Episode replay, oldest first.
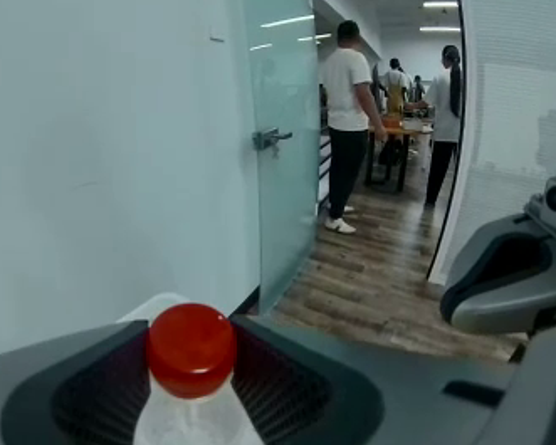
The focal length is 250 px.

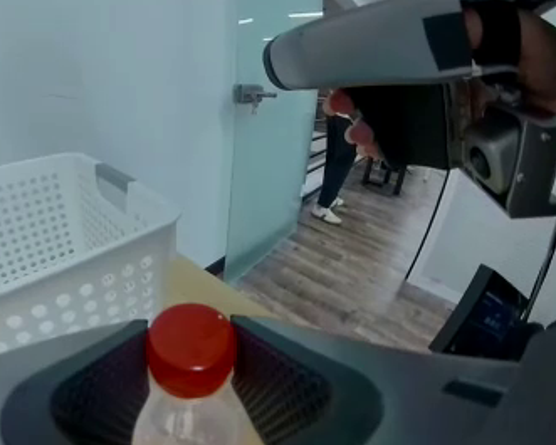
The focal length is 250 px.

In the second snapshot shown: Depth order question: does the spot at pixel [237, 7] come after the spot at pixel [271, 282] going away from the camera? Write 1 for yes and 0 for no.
0
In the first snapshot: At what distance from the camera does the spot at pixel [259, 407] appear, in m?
0.082 metres
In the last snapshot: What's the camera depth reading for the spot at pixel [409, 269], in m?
1.853 metres
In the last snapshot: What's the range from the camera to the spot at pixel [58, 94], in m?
0.443 metres
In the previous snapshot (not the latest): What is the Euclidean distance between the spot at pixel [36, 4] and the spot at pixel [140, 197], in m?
0.589 metres
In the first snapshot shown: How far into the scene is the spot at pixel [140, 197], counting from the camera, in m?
0.670 metres
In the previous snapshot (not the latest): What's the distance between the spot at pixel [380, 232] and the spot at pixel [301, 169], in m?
1.368 metres
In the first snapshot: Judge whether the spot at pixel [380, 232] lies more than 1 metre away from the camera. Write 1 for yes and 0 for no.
1
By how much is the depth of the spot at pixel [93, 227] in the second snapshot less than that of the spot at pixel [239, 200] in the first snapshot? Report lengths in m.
0.904 metres
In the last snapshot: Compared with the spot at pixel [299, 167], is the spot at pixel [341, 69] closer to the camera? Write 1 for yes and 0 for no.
1
